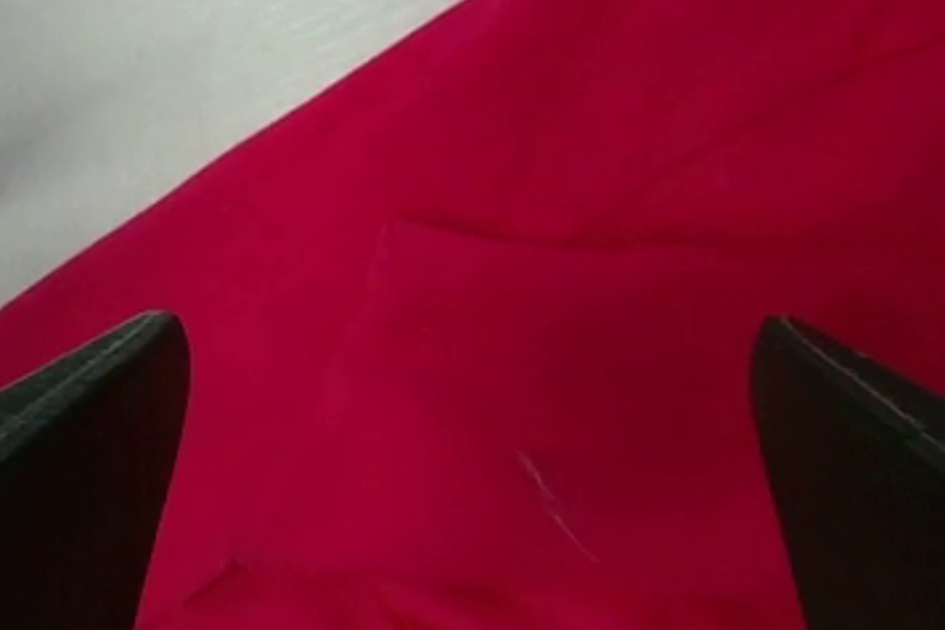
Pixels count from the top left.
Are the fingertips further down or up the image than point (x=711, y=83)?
Down.
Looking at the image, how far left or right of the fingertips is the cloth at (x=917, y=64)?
Right: 3.4 in.
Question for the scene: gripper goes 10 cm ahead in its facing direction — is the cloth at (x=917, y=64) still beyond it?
Nope.
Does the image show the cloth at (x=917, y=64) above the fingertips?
Yep.
